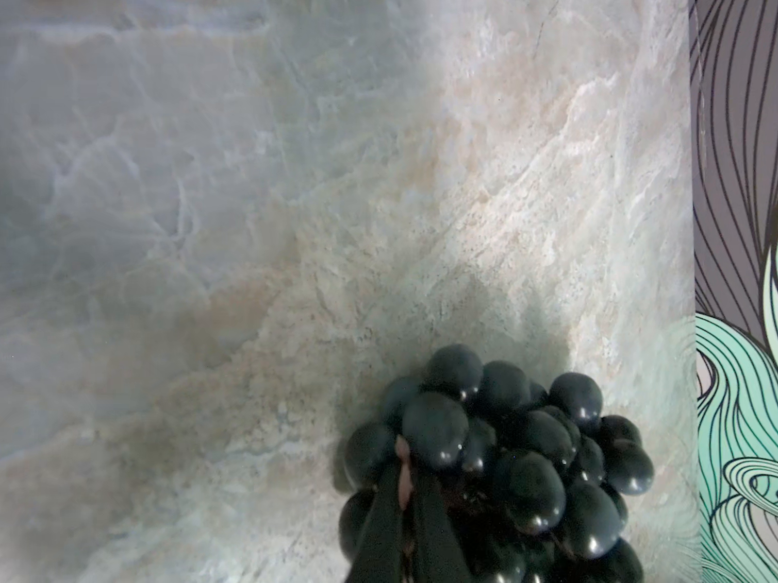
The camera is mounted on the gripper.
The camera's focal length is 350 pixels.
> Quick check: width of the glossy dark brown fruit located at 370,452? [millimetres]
It measures about 12 mm.
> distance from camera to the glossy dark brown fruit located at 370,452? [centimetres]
It's 9.2 cm away.
